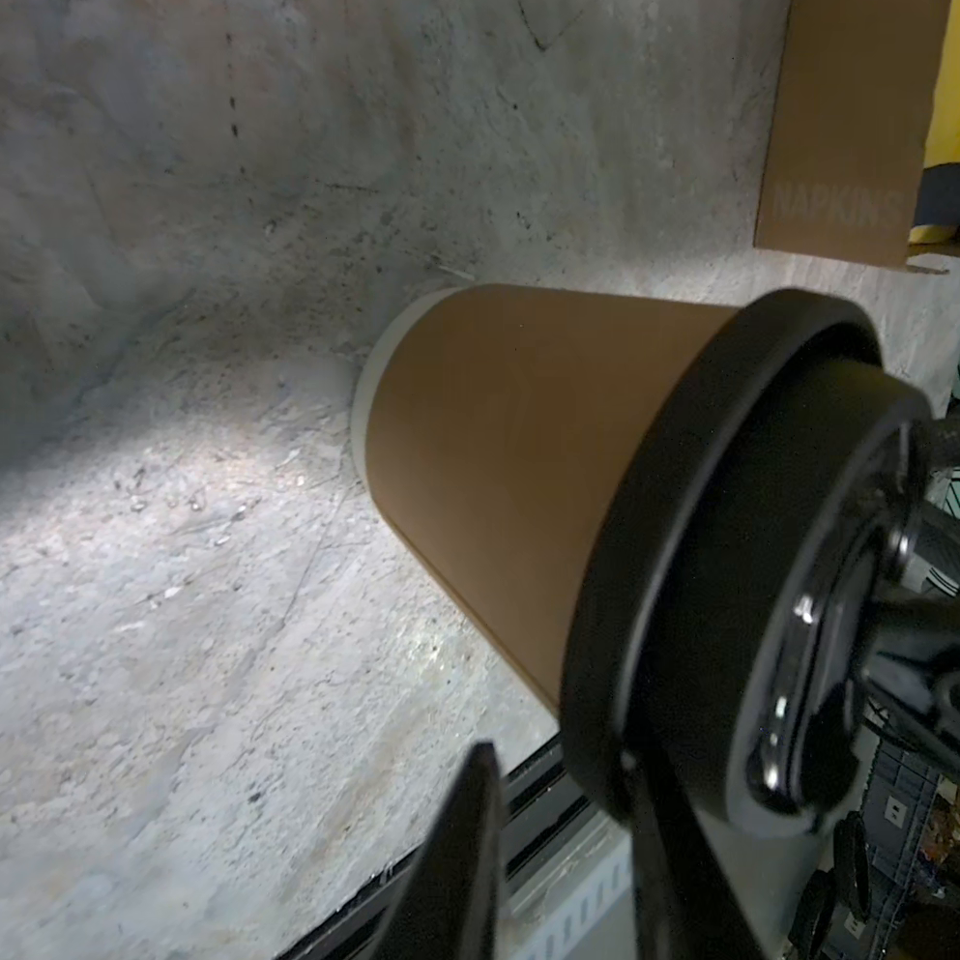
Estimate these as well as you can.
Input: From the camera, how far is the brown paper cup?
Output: It's 11.1 cm away.
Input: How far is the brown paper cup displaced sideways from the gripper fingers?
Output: I'd say 0.4 cm left.
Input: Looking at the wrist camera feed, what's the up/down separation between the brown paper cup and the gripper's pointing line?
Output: I'd say 4.1 cm up.
